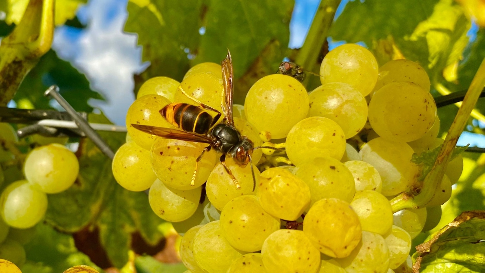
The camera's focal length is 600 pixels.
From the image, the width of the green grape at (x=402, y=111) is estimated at 1.6 cm.
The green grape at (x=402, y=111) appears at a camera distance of 14.6 cm.
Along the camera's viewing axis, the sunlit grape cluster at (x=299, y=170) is 14.0 cm out.
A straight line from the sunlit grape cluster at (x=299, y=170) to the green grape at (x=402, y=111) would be 2.9 cm long.
